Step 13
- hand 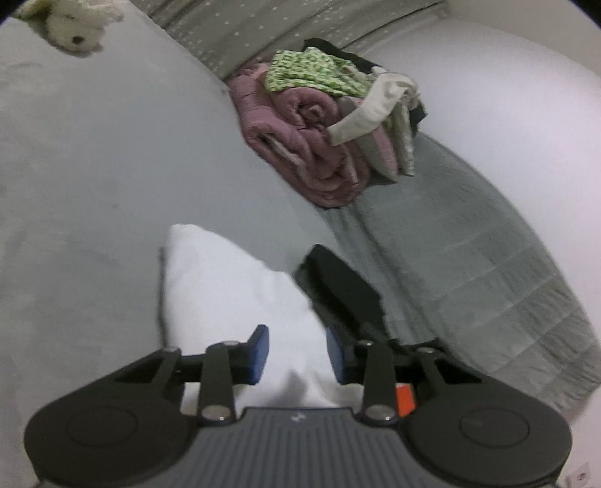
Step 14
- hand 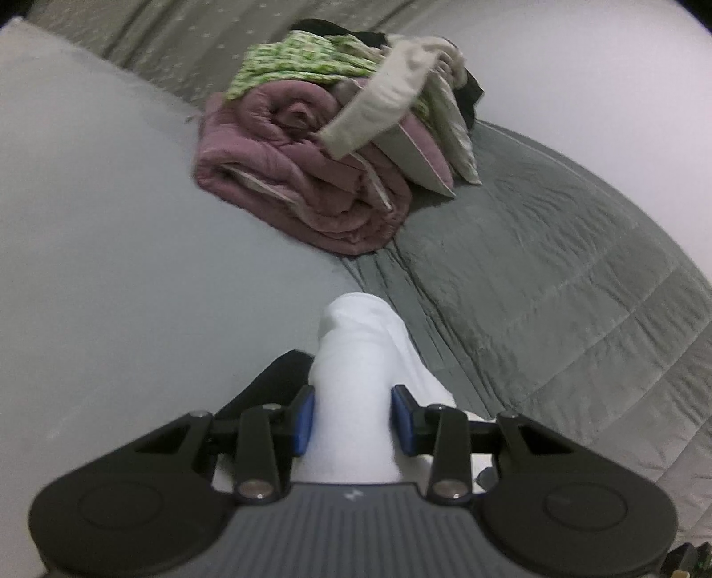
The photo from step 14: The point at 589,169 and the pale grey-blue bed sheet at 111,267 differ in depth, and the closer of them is the pale grey-blue bed sheet at 111,267.
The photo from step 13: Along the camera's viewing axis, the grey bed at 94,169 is 0.20m out.
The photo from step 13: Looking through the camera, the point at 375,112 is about 0.79m away.
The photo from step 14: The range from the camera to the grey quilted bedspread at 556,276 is 0.58m.
